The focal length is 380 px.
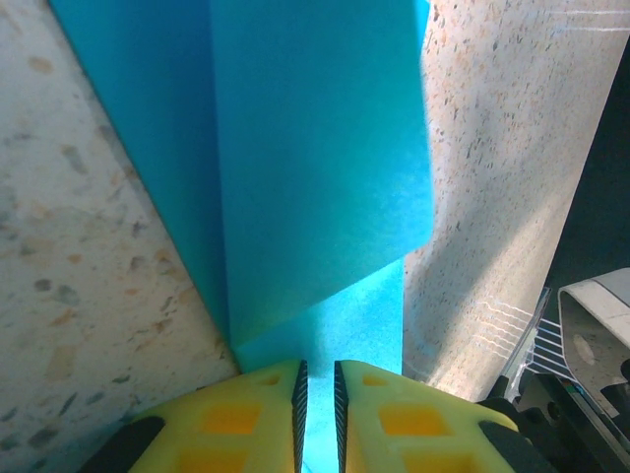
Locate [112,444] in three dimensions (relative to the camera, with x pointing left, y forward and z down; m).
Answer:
(0.030, 0.056, 0.031)

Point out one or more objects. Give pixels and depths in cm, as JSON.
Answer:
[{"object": "half-folded turquoise paper", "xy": [315, 148], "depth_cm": 6.9}]

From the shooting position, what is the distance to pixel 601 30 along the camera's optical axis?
0.267 metres

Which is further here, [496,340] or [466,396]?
[496,340]

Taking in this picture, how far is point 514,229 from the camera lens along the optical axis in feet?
0.831

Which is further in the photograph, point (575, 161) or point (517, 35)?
point (575, 161)

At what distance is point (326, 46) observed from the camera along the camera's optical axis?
0.064m

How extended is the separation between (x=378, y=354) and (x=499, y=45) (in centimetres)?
11.5

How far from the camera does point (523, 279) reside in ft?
1.177

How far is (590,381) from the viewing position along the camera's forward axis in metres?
0.127

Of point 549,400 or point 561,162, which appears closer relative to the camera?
point 549,400

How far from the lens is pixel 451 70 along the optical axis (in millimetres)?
112

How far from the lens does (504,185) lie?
0.652 ft

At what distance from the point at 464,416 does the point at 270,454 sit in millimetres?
33

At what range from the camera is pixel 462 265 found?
0.608ft

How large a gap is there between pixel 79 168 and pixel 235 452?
0.044 m

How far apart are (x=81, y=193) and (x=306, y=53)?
0.040m

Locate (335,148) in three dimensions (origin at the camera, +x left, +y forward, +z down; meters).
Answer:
(-0.004, 0.071, -0.016)
